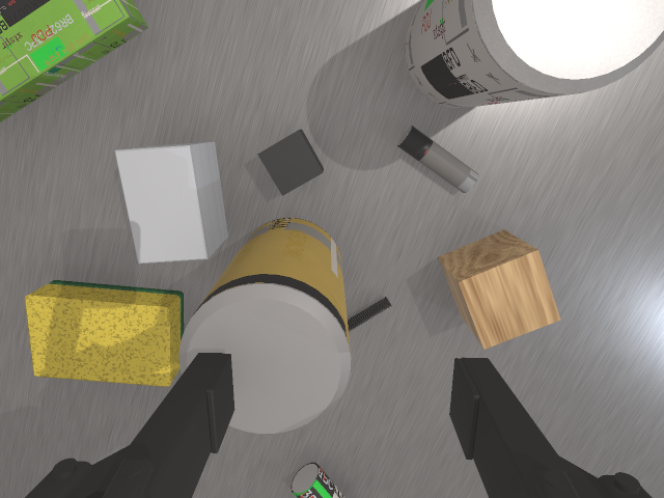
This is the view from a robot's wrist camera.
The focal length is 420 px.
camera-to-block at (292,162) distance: 0.229 meters
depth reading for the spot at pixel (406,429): 0.311 meters
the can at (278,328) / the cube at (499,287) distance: 0.137 meters
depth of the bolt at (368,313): 0.274 meters
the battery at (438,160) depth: 0.241 meters
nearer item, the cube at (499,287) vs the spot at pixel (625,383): the cube at (499,287)
